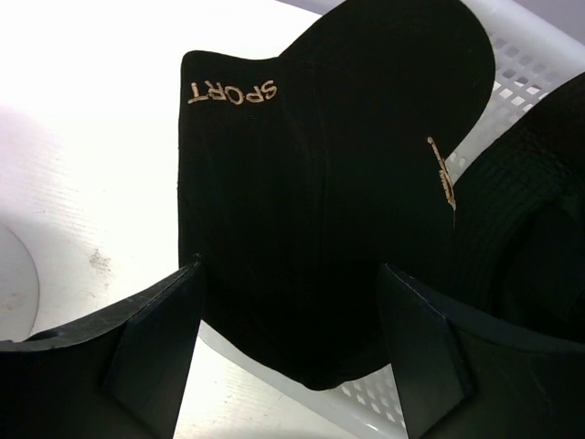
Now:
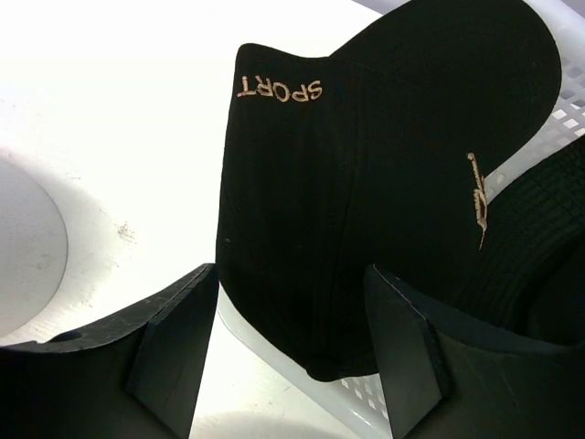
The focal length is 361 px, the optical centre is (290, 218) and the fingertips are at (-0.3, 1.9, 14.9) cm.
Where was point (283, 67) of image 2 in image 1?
[233, 70]
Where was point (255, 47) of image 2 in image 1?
[201, 53]
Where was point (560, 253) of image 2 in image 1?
[524, 227]
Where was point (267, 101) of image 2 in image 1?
[220, 105]
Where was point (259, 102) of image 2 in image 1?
[212, 107]
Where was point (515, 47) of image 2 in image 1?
[451, 34]
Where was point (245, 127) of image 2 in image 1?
[200, 134]
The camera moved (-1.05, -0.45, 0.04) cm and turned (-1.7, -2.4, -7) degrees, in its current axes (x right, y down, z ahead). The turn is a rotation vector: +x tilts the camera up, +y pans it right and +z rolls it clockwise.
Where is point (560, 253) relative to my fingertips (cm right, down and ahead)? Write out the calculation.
In image 1: (524, 227)
Lens distortion: small
Corrected for the turn = (524, 227) rotated by (1.7, 2.4, 7) degrees = (543, 247)
Parallax in x = 543 - 560 = -17 px
Pixels from centre = 543 - 290 = 253 px
Depth = (focal length * move right - pixels from centre * move ahead) / parallax = (361 * (-1.05) - 253 * 0.04) / (-17) = (-379.05 - 10.12) / (-17) = -389.17 / (-17) = 22.9 cm
Right of the camera ~ 17.4 cm
Down from the camera ~ 2.3 cm
Offset = (right, down, depth) - fingertips = (17.4, 2.3, 22.9) - (-0.3, 1.9, 14.9) = (17.7, 0.4, 8.0) cm
Between the fingers? no
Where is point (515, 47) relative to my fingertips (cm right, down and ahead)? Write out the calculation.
In image 1: (451, 34)
Lens distortion: small
Corrected for the turn = (451, 34) rotated by (1.7, 2.4, 7) degrees = (495, 39)
Parallax in x = 495 - 515 = -20 px
Pixels from centre = 495 - 290 = 205 px
Depth = (focal length * move right - pixels from centre * move ahead) / parallax = (361 * (-1.05) - 205 * 0.04) / (-20) = (-379.05 - 8.2) / (-20) = -387.25 / (-20) = 19.4 cm
Right of the camera ~ 12.3 cm
Down from the camera ~ -9.3 cm
Offset = (right, down, depth) - fingertips = (12.3, -9.3, 19.4) - (-0.3, 1.9, 14.9) = (12.6, -11.2, 4.5) cm
Between the fingers? no
